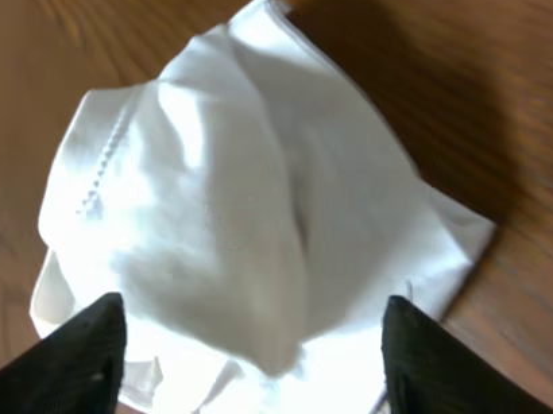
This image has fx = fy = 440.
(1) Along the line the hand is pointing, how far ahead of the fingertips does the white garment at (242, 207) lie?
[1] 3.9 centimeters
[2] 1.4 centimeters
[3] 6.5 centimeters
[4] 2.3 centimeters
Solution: 3
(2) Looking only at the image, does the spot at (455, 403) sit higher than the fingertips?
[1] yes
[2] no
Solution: 2
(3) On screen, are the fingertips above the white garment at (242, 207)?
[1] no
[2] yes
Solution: 1
